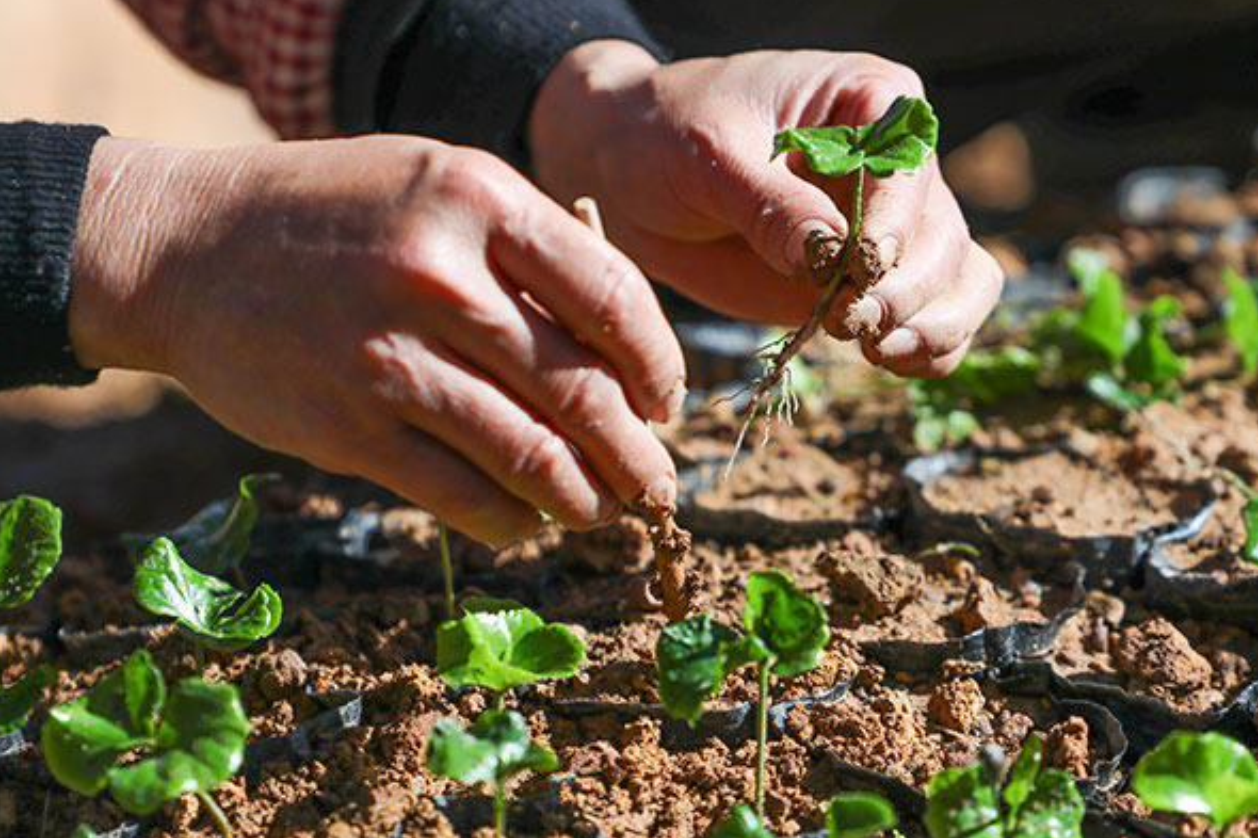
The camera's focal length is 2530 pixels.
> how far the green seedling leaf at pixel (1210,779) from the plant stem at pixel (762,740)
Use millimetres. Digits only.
94
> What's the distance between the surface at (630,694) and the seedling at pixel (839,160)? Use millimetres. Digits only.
139
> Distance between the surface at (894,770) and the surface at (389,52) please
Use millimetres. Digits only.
258
